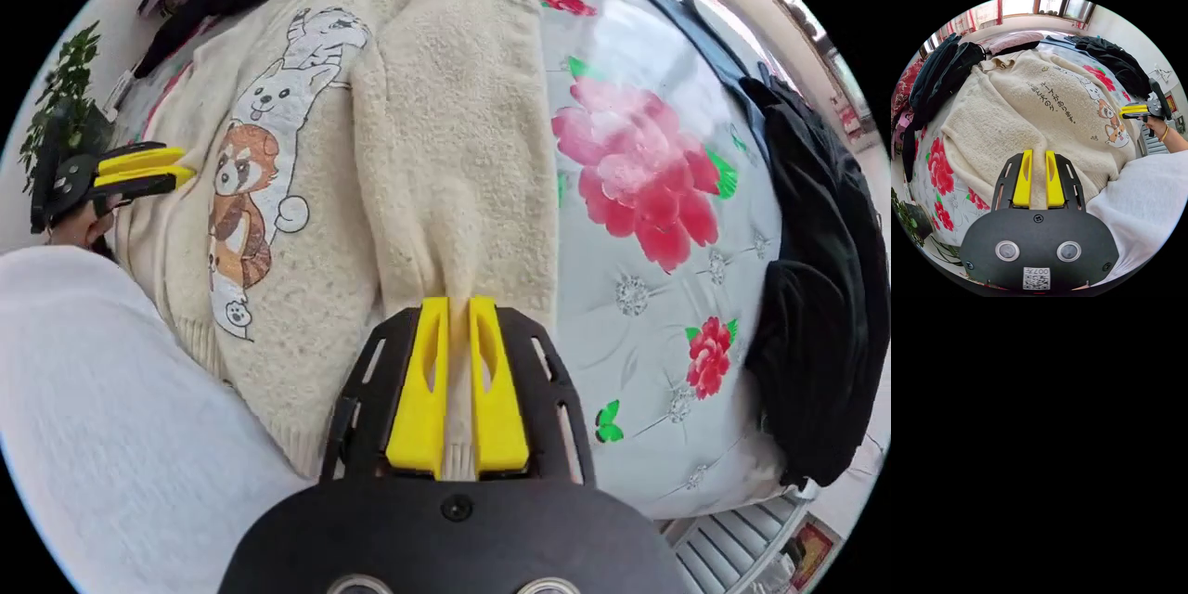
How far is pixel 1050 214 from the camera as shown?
4.8 cm

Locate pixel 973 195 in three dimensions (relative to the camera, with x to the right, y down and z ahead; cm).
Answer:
(-17.1, 11.4, 16.4)

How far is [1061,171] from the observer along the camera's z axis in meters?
0.089

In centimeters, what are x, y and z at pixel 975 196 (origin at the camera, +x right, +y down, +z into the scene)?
(-16.7, 11.7, 16.4)

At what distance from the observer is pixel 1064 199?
0.211 feet

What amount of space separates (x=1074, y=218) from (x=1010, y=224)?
1.63 inches

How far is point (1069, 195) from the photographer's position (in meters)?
0.066

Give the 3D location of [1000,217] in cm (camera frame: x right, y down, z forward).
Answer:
(-2.7, 4.4, 4.4)

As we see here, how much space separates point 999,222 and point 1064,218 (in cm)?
4.3

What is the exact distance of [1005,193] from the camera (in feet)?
0.214

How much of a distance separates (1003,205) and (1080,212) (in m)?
0.057

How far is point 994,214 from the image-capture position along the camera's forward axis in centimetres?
4.5

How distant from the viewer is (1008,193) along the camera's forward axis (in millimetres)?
65

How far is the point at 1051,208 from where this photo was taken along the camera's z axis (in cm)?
6.3

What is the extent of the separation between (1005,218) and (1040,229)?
2.3cm

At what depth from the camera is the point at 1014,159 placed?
0.332 feet

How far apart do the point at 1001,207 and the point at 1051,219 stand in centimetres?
3.9
